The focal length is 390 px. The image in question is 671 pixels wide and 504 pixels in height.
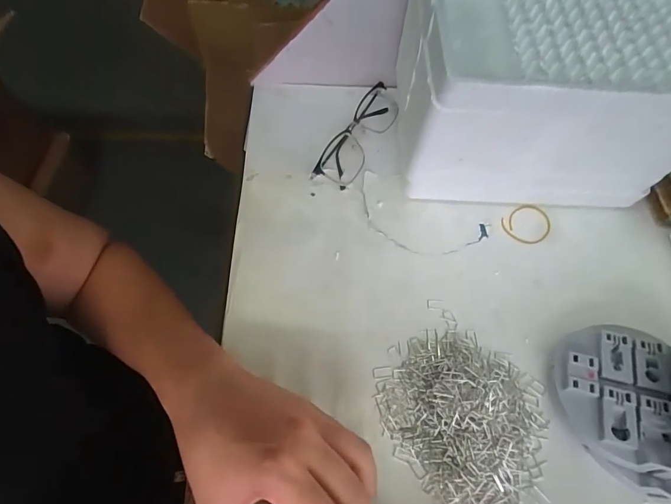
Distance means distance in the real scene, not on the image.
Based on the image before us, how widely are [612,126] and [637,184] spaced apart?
10.4 centimetres

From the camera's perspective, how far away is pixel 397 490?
0.938ft

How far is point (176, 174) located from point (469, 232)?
1358 millimetres

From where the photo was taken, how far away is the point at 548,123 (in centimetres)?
28.6

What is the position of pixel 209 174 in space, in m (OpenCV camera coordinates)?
(-0.473, -0.293, 1.455)

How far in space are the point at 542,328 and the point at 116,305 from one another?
0.364m

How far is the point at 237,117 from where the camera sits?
0.591 m

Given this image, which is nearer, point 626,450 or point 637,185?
point 626,450

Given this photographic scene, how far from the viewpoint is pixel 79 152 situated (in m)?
1.513

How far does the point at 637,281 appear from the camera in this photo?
14.08 inches

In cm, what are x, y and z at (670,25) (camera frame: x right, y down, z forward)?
(27.8, -18.8, 32.2)

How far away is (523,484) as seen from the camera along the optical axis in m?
0.287

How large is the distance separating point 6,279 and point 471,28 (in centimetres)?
38.4

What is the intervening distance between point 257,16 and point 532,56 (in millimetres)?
595

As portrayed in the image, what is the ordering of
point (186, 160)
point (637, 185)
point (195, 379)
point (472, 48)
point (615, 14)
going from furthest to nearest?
point (186, 160)
point (637, 185)
point (615, 14)
point (472, 48)
point (195, 379)

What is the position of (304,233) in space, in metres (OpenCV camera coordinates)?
(-0.030, -0.017, 0.372)

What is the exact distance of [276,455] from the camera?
0.222m

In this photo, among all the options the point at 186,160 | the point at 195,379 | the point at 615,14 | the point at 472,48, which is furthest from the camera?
the point at 186,160

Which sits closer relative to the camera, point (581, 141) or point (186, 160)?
point (581, 141)

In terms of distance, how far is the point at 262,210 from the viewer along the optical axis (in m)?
0.379

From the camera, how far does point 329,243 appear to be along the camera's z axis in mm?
370

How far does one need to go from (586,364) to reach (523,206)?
0.541 feet

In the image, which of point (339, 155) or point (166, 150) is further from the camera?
point (166, 150)
